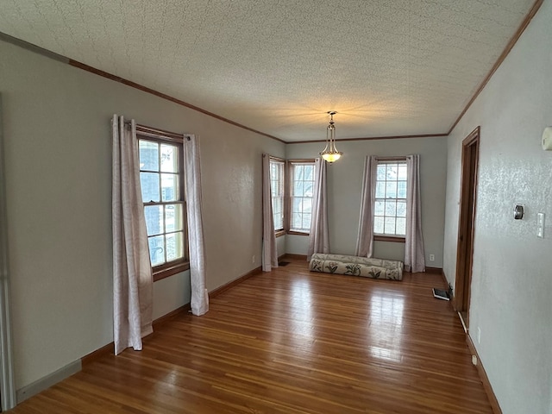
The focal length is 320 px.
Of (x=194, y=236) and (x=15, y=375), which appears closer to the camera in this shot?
(x=15, y=375)

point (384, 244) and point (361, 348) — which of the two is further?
point (384, 244)

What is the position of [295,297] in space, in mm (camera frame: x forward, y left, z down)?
(4508, -275, 1275)

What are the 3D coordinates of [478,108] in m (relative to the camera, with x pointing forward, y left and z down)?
(3.11, -1.97, -0.96)

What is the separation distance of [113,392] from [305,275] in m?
3.69

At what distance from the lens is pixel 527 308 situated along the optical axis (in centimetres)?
170

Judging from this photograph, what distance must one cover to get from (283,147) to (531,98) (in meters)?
5.16

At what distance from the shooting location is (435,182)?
18.8 ft

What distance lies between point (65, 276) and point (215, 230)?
6.72 feet

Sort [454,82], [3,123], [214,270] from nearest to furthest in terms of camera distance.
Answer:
[3,123], [454,82], [214,270]

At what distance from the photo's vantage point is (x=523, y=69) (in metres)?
1.88

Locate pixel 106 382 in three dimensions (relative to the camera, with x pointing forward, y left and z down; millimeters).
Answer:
(2508, 1334, 1382)

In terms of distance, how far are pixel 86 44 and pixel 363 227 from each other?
517 centimetres

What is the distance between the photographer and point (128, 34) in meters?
2.05

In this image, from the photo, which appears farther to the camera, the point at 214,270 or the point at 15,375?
the point at 214,270

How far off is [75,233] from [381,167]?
17.2 ft

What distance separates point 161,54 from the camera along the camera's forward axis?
7.76 feet

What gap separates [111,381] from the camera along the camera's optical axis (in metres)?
2.52

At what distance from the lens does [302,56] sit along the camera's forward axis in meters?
2.36

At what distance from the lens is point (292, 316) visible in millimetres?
3805

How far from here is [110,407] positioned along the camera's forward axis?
2229 millimetres

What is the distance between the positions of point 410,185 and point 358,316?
299cm

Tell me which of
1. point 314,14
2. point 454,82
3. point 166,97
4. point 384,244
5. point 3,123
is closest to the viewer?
point 314,14
